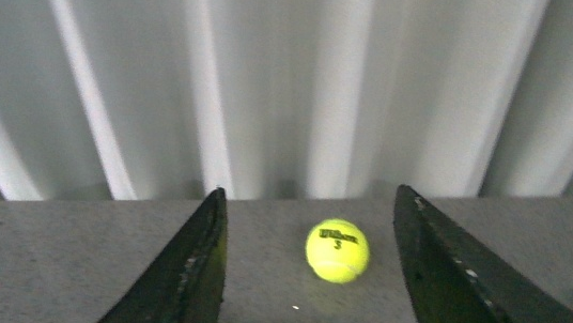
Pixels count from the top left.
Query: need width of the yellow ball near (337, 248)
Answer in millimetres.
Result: 72 millimetres
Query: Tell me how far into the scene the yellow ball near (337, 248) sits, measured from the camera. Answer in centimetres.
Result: 47.0 centimetres
